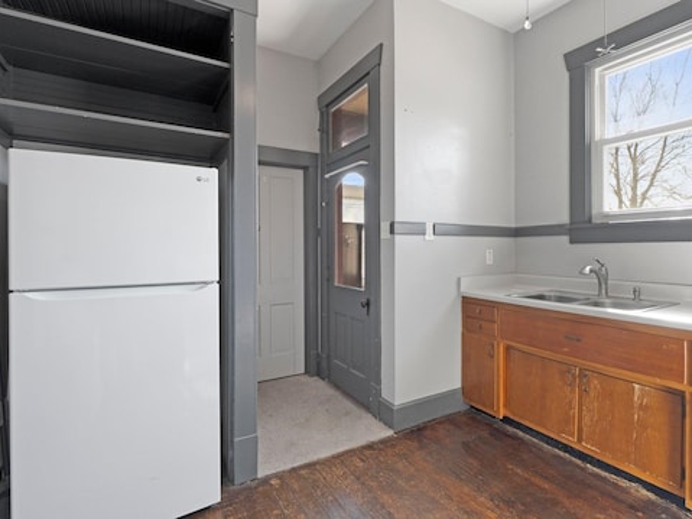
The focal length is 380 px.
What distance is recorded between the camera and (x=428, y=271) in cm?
269

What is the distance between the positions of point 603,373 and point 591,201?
1.24 meters

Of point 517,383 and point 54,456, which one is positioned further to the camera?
point 517,383

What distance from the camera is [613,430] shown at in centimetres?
183

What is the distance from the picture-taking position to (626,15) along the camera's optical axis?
2241mm

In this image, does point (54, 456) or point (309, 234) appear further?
point (309, 234)

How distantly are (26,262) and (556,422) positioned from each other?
2.66 m

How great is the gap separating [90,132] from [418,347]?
229 centimetres

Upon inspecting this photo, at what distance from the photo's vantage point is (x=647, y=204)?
2.23m

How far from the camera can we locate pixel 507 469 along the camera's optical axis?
6.67 feet

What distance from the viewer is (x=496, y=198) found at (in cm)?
297

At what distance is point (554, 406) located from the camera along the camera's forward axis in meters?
2.13

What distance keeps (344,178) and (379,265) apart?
0.97 m

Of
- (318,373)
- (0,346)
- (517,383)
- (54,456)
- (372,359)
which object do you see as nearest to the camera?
(54,456)

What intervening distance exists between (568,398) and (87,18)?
3.35 m

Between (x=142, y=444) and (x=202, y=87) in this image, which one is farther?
(x=202, y=87)

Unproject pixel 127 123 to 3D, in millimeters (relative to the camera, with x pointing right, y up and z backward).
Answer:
(-1016, 645, -1953)

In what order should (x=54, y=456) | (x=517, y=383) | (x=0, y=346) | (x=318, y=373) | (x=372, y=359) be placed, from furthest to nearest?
(x=318, y=373) → (x=372, y=359) → (x=517, y=383) → (x=0, y=346) → (x=54, y=456)

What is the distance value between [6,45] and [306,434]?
2.64 meters

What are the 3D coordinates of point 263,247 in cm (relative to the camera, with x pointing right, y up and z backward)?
(-74, 11, -368)

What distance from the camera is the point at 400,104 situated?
2.57 meters

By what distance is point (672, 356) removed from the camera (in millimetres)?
1565

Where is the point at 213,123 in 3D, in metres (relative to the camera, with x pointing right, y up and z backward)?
(-0.88, 0.93, -2.73)
